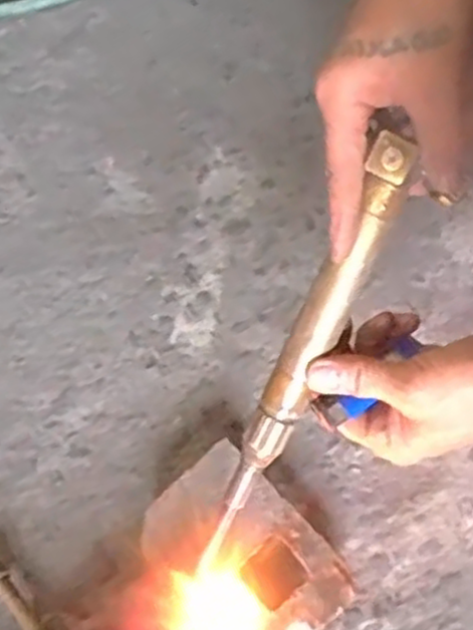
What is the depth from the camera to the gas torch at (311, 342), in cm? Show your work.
Edge pixels: (393, 109), (211, 561)
True size across the view ≈ 28.2 cm
Size in the image = √((393 − 211)² + (561 − 109)²) = 487 px
Focal length ≈ 760 px
Distance from the camera = focal length × true size / size in the image = 760 × 28.2 / 487 = 44.0 cm
